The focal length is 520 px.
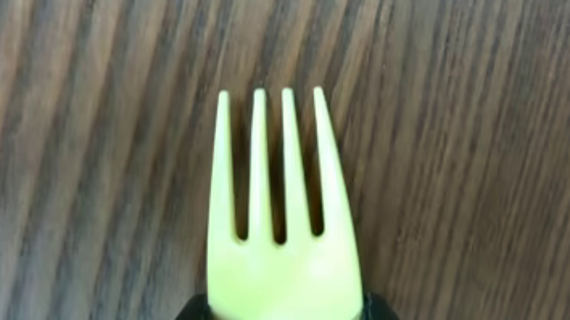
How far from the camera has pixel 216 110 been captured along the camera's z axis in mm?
88

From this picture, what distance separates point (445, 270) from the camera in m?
0.097

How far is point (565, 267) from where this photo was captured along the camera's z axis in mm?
97

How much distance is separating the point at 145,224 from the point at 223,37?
0.036 meters

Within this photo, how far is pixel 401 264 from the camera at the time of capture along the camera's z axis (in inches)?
3.80

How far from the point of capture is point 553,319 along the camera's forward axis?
0.100 meters

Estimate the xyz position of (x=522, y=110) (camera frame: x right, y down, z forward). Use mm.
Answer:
(41, -9, 89)

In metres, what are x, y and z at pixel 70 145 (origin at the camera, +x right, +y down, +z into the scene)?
(-0.037, -0.003, 0.090)

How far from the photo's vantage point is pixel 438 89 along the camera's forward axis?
8.8cm

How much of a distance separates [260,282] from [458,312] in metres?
0.040

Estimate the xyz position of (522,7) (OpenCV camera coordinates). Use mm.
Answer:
(39, -25, 84)

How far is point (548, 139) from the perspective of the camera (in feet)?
0.296

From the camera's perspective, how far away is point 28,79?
3.41 inches

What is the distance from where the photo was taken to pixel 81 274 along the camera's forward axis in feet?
0.316

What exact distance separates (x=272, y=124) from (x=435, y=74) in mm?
29

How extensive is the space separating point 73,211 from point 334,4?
0.058 metres

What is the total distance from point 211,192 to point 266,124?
0.015 meters

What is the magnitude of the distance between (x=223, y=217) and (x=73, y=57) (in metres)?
0.036
